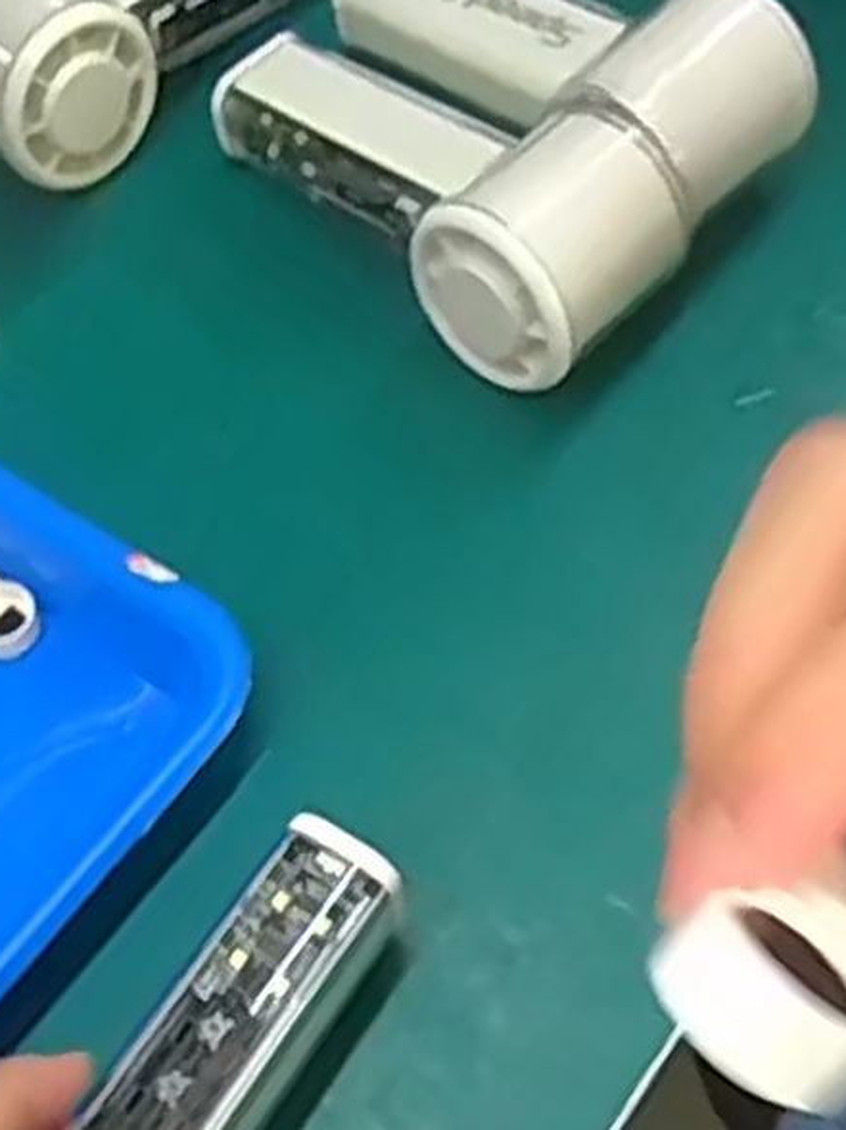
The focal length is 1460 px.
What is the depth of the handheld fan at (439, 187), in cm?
43.2
